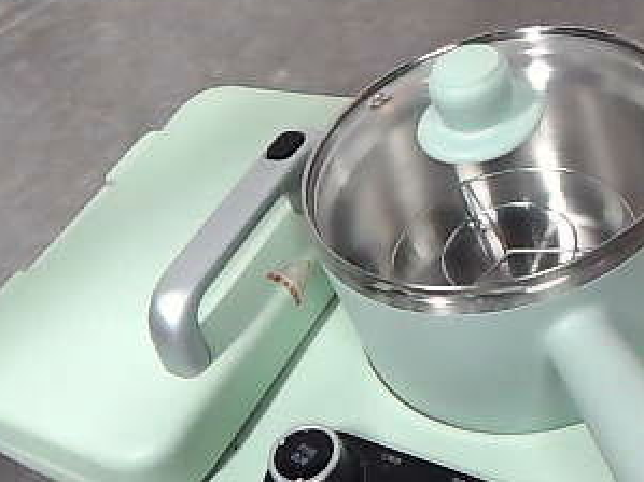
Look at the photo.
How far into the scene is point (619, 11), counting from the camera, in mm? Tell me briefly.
Point (619, 11) lies at roughly 684 millimetres from the camera.
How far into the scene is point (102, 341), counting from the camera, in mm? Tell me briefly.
Point (102, 341) lies at roughly 474 millimetres from the camera.
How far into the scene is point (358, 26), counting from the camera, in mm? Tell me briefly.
Point (358, 26) lies at roughly 782 millimetres from the camera.
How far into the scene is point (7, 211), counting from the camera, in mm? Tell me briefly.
Point (7, 211) lies at roughly 754 millimetres from the camera.
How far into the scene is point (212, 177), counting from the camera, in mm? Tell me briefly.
Point (212, 177) lies at roughly 539 millimetres from the camera.
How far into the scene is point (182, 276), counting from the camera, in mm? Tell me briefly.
Point (182, 276) lies at roughly 431 millimetres from the camera.
